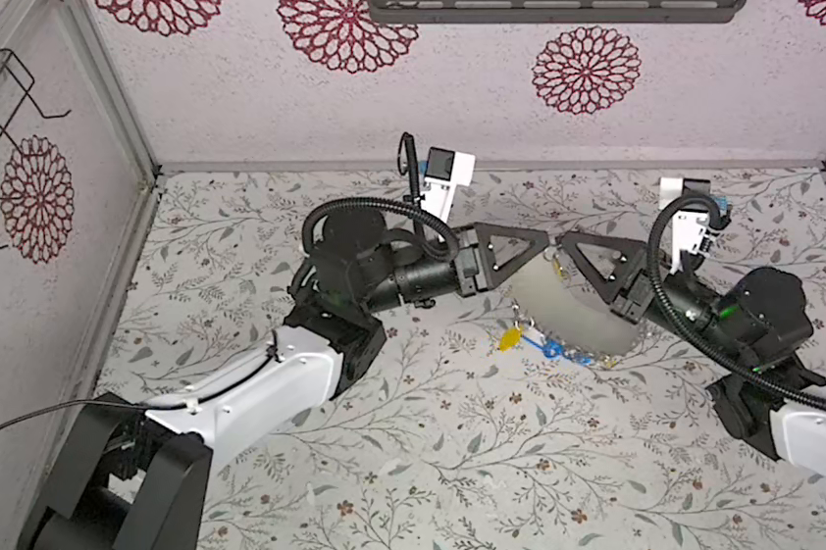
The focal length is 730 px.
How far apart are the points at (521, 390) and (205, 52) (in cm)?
68.7
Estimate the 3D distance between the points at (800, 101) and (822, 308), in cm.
34.9
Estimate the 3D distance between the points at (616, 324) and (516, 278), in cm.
37.4
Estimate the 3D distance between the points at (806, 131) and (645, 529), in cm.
75.1
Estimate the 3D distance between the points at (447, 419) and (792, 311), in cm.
48.3
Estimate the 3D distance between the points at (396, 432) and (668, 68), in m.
0.691
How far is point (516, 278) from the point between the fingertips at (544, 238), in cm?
5.3
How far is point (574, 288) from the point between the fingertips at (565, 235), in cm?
5.6
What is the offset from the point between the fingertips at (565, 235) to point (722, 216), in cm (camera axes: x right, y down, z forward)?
14.1, -1.8, -4.9
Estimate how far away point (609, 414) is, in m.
0.955
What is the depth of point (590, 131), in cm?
124.9
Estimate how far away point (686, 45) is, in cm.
111.7
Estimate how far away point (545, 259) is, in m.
0.740
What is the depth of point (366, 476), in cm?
90.0
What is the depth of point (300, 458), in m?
0.917
